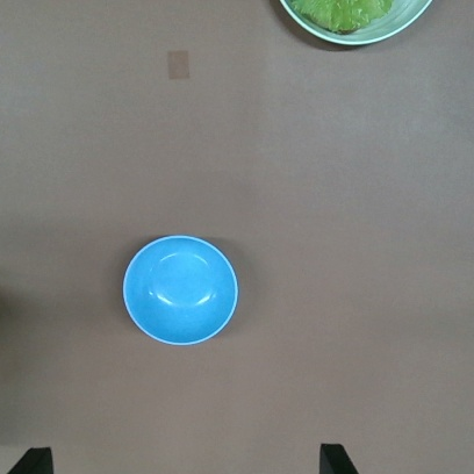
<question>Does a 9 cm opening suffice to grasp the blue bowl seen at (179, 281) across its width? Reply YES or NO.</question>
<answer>NO</answer>
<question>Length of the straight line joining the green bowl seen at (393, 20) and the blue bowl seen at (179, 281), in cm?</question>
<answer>38.4 cm</answer>
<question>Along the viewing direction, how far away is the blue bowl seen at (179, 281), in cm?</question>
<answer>56.6 cm</answer>
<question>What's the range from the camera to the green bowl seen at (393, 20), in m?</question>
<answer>0.493 m</answer>
